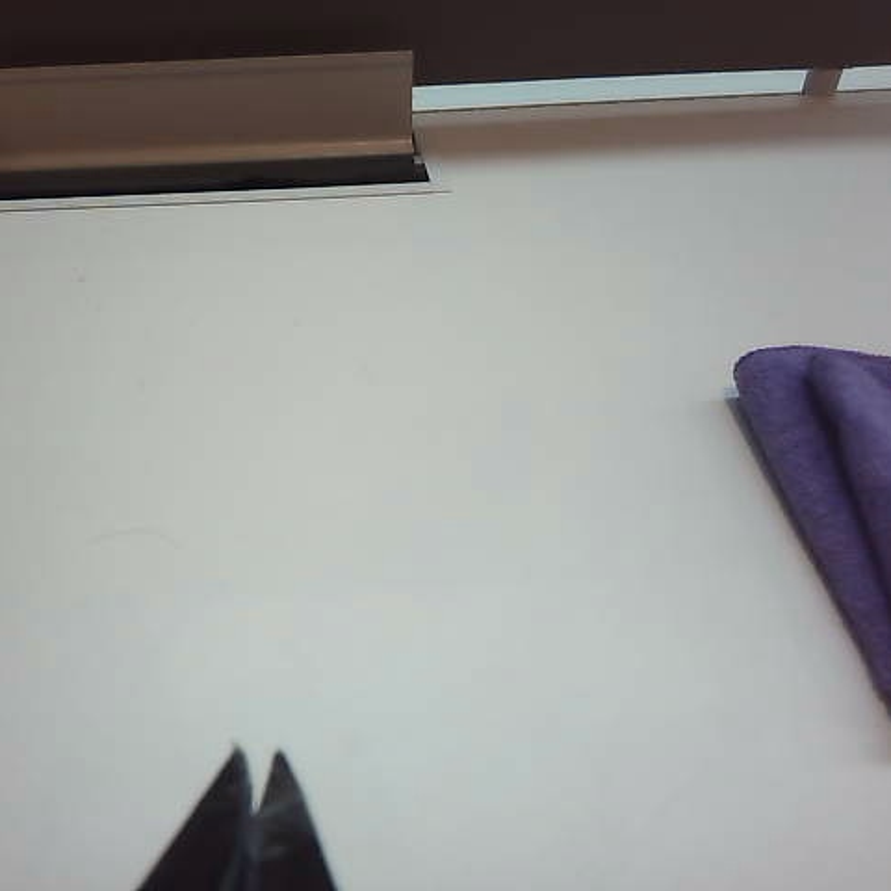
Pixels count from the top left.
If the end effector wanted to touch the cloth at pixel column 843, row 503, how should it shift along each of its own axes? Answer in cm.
right 16.9, down 6.8 and forward 16.6
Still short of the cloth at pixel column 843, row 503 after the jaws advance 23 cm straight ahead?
No
